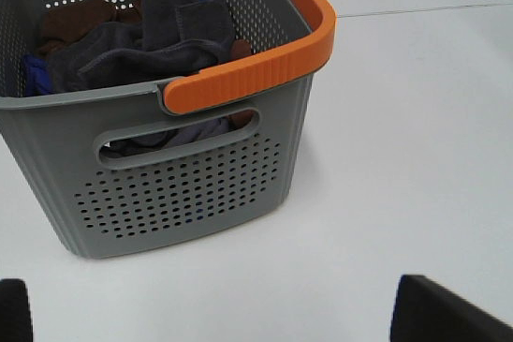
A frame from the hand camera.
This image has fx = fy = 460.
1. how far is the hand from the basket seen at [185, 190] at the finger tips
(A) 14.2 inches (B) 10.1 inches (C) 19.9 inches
(B)
